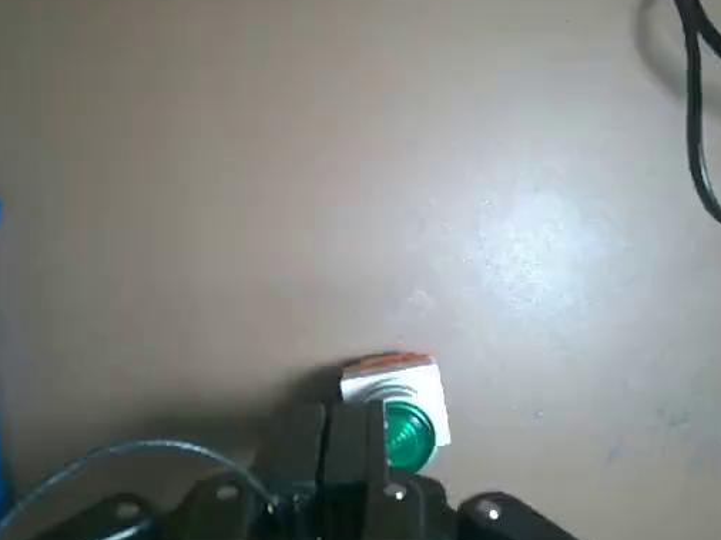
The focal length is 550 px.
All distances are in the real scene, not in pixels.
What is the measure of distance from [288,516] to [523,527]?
45mm

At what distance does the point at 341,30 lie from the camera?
0.807ft

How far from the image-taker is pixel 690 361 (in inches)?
9.73

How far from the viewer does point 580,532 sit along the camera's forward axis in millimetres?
251

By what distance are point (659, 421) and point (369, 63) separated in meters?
0.208

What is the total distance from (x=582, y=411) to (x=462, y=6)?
19.1 cm

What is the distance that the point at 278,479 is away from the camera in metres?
0.111

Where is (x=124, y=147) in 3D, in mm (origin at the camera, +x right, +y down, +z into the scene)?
(-107, -56, 250)

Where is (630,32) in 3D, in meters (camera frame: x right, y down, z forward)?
(0.122, -0.107, 0.243)

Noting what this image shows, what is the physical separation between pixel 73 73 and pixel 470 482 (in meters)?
0.260

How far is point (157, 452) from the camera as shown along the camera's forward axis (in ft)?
0.837

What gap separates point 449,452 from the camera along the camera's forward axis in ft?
0.824

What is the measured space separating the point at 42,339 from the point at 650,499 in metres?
0.288

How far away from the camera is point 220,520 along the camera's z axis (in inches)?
3.66

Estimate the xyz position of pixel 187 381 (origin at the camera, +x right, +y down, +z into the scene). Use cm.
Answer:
(-7.9, 5.1, 25.3)

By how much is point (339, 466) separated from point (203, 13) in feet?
0.709

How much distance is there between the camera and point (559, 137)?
0.245 m

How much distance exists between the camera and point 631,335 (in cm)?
24.7
